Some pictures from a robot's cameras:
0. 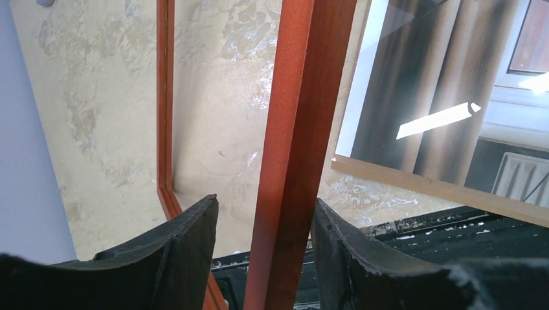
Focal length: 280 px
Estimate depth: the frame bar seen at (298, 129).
roughly 4.3 in
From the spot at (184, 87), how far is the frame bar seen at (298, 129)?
roughly 13.7 in
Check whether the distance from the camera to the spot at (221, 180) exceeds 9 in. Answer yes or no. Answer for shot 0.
yes
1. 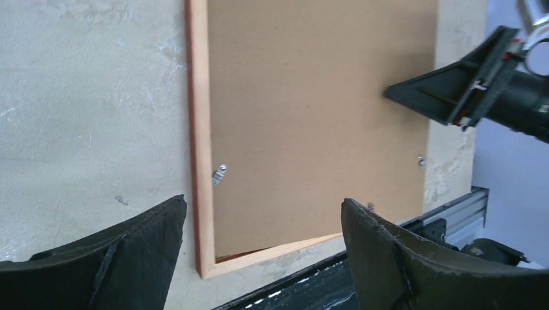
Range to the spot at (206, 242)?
roughly 11.0 in
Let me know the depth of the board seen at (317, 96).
roughly 13.0 in
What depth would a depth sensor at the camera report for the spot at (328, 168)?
roughly 14.0 in
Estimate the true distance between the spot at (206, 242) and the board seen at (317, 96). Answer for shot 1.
roughly 8.0 in
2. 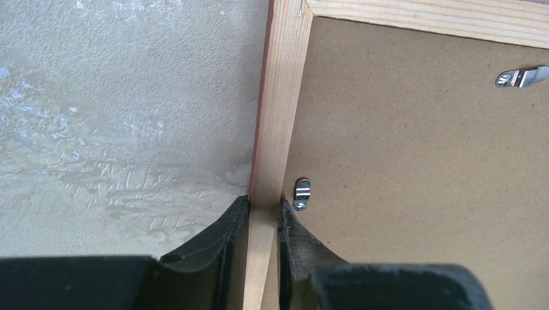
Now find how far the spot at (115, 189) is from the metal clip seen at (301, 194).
roughly 3.8 in
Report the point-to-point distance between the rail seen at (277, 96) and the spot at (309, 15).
roughly 1.3 in
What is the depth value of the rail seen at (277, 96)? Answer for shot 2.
roughly 4.7 in
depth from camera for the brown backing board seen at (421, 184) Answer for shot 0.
roughly 10.7 in
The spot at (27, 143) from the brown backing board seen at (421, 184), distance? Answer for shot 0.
roughly 28.8 in
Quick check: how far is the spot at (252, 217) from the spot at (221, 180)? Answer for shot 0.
roughly 2.7 in
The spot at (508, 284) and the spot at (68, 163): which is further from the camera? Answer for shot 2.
the spot at (508, 284)
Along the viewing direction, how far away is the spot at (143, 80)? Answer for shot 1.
roughly 9.2 in
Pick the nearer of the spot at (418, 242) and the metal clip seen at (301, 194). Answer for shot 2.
the metal clip seen at (301, 194)
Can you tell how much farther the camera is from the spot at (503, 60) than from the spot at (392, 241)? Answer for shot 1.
roughly 7.3 in
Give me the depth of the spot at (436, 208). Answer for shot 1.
roughly 21.2 in
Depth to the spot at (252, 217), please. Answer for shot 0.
roughly 14.8 in
